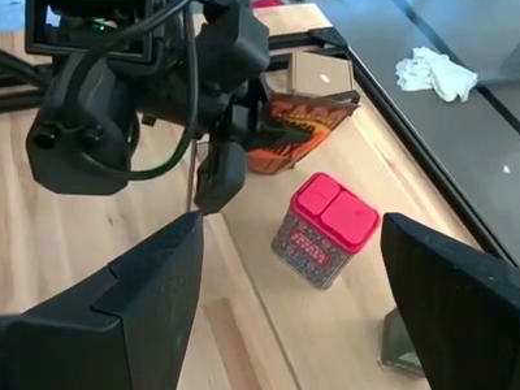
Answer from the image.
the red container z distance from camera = 13in
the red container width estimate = 2in
